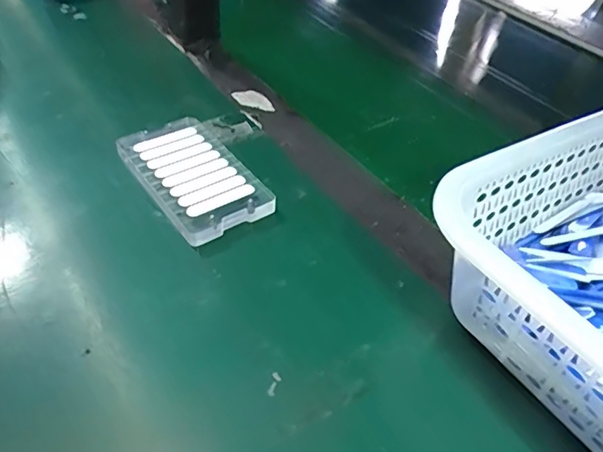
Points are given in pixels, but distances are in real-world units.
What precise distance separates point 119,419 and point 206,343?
5.8 cm

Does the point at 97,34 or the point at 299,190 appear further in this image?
the point at 97,34

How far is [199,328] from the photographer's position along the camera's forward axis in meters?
0.30

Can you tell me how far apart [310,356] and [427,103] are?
1.007 ft

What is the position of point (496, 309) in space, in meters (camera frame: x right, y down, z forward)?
(0.099, 0.042, 0.262)

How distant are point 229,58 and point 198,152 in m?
0.20

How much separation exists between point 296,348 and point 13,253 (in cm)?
22.3

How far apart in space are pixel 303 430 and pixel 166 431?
6.8 centimetres

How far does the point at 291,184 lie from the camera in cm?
39.4

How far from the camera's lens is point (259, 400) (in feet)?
0.88

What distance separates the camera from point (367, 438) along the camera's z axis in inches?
10.13

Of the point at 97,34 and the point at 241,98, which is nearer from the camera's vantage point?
the point at 241,98

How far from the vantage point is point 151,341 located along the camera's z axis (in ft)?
0.95

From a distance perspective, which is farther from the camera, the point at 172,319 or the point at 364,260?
the point at 364,260

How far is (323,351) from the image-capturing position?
0.29 m

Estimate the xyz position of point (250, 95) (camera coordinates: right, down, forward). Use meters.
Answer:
(-0.048, -0.124, 0.489)

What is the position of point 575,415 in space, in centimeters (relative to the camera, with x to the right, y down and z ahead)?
(13.1, 9.0, 24.8)

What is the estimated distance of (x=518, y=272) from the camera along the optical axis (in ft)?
0.85

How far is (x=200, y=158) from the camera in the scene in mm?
394

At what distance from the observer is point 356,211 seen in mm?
379

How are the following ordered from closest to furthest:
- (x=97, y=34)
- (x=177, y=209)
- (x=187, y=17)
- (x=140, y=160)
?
(x=177, y=209) → (x=140, y=160) → (x=187, y=17) → (x=97, y=34)

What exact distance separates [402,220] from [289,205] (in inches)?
3.24

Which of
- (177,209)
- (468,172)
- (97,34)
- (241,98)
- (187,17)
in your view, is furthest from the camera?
(97,34)
